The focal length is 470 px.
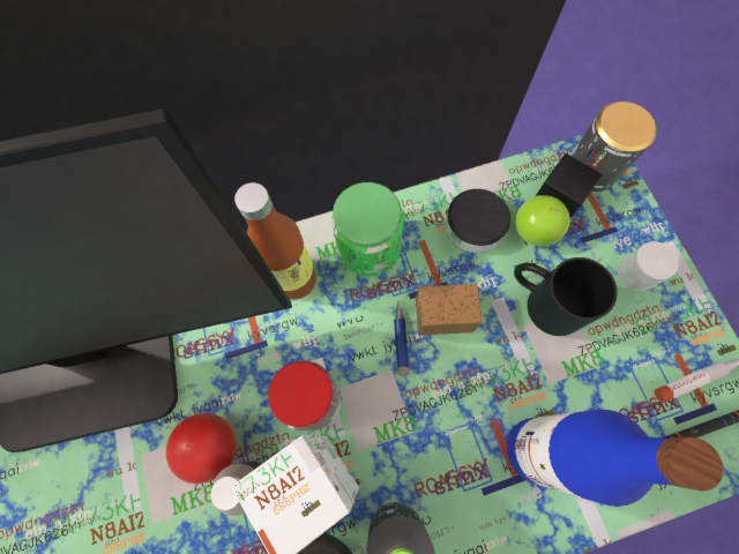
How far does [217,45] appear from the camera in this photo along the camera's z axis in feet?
2.02

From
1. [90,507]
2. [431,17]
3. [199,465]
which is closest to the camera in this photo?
[199,465]

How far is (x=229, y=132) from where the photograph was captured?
0.77 metres

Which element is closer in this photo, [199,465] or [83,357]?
[199,465]

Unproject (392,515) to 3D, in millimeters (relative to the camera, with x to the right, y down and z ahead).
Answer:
(22, 236, 465)

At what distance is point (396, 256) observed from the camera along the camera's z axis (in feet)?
2.05

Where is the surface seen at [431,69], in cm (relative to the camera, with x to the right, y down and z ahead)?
(10.4, -34.8, 79.1)

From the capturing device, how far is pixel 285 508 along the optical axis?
37.8cm

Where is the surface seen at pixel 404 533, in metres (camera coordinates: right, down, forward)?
(0.032, 0.230, 0.422)

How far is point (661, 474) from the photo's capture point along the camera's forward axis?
30.1cm

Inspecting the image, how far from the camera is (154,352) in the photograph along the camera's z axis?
607 millimetres

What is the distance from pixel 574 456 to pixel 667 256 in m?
0.34

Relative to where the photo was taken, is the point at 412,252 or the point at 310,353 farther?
the point at 412,252

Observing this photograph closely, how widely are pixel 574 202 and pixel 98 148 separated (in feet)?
1.83

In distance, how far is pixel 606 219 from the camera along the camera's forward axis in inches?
26.18

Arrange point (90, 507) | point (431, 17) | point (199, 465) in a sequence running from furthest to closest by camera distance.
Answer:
point (431, 17) → point (90, 507) → point (199, 465)

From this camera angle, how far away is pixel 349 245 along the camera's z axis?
0.56m

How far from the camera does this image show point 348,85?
2.502 ft

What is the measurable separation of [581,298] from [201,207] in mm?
509

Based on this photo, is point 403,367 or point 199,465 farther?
point 403,367

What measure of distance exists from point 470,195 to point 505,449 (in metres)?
0.33

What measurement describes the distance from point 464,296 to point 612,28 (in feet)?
5.73

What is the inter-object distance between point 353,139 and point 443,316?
1.552ft
